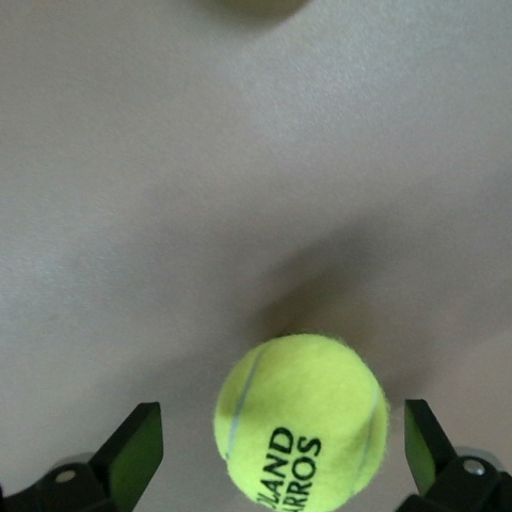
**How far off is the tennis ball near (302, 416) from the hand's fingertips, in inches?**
1.0 inches

